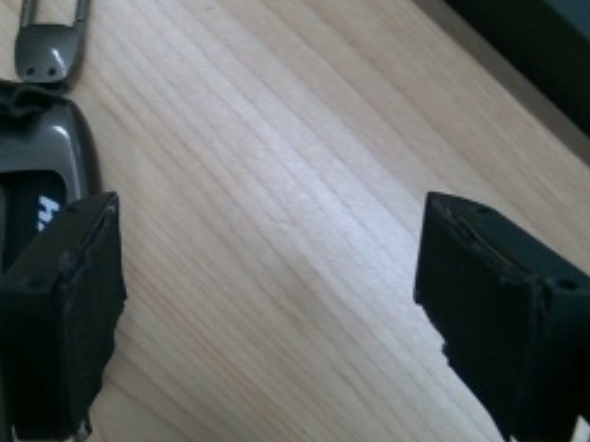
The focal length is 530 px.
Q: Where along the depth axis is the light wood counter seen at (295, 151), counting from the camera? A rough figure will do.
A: Somewhere near 17 centimetres.
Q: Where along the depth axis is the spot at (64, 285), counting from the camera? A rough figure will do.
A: Somewhere near 7 centimetres.
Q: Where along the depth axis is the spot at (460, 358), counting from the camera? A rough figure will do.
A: Somewhere near 9 centimetres.
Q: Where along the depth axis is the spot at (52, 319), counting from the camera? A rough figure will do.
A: Somewhere near 6 centimetres.
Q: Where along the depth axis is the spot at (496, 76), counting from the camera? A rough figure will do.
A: Somewhere near 18 centimetres.
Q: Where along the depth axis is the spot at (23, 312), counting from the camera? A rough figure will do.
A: Somewhere near 6 centimetres.
